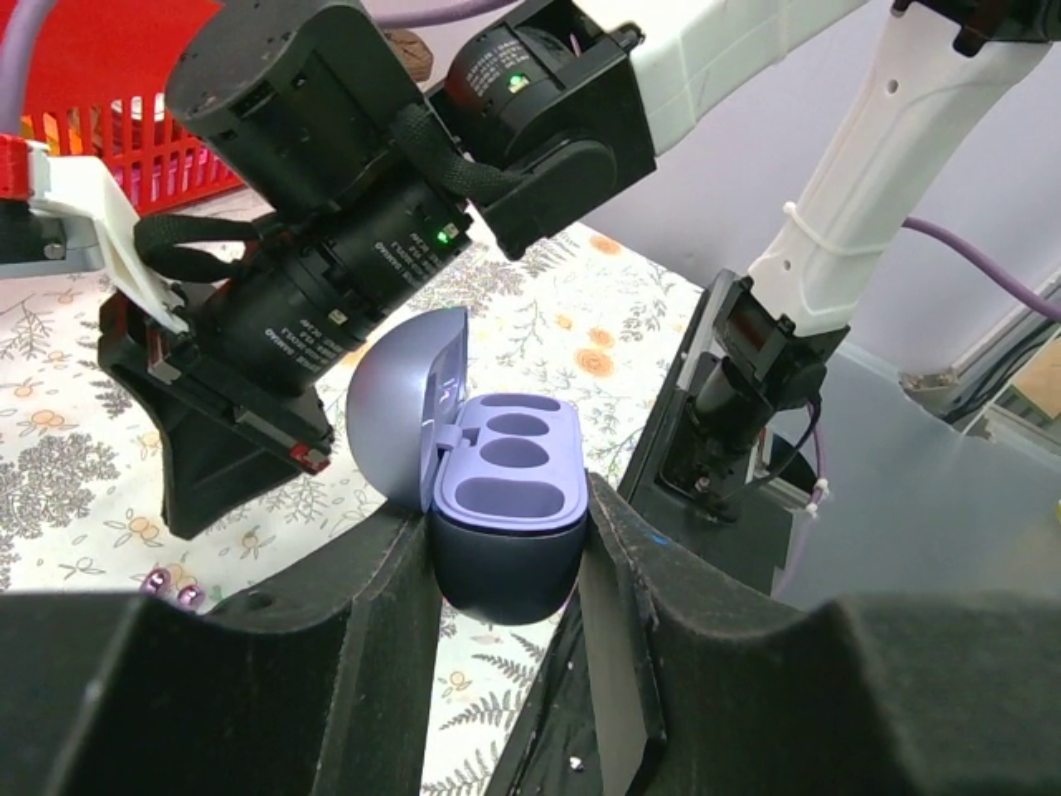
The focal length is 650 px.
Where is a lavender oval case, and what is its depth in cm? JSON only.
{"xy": [491, 465], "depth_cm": 11.7}
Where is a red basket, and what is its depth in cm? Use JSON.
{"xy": [105, 57], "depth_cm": 40.3}
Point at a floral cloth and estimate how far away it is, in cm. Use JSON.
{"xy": [581, 322], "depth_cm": 62.4}
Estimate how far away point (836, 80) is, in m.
0.64
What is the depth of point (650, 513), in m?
0.48
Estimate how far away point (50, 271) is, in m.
0.22
